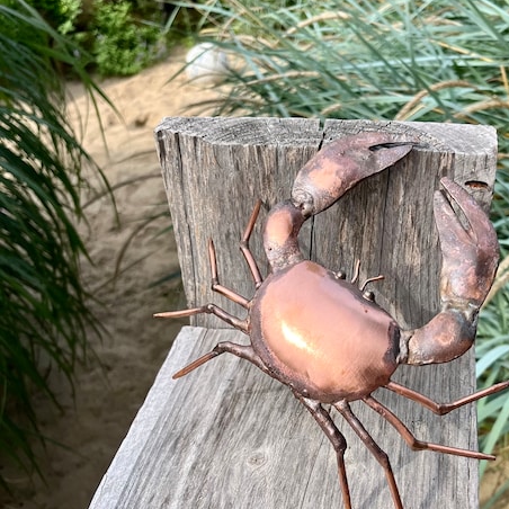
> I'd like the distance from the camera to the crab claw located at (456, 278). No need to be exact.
548 mm
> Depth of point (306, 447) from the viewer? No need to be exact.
587 mm
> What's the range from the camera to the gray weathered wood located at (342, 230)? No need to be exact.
614 mm
